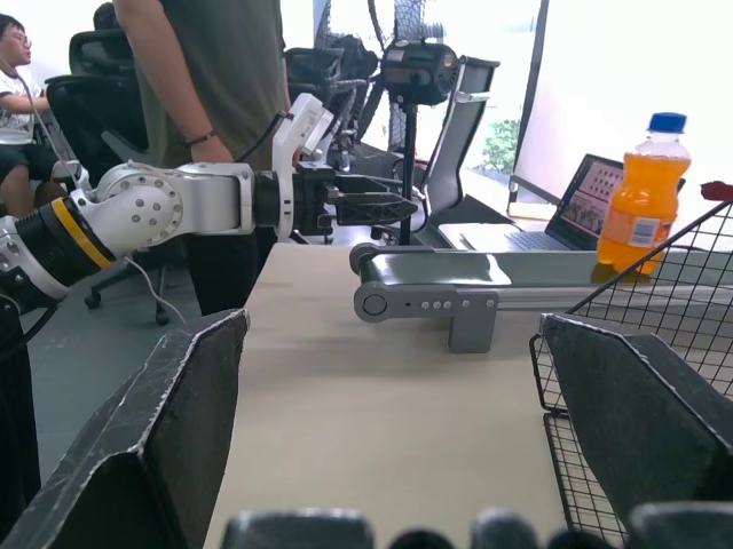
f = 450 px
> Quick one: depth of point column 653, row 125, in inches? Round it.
~17 in
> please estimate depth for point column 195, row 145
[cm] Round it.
~87 cm
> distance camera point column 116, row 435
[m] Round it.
~0.06 m
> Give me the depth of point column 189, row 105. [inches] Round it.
~34 in
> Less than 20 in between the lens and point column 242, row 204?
Yes
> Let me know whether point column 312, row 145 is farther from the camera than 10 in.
Yes
